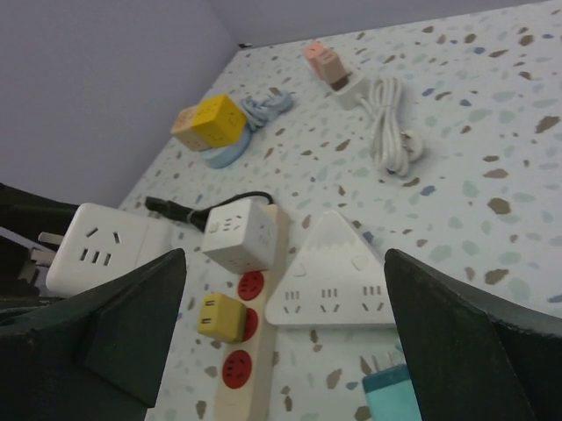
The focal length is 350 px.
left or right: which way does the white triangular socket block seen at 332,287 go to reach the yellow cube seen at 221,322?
left

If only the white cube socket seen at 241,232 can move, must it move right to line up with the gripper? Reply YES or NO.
YES

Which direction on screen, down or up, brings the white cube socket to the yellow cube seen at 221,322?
down

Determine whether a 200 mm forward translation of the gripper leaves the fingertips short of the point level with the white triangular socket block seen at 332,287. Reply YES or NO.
NO

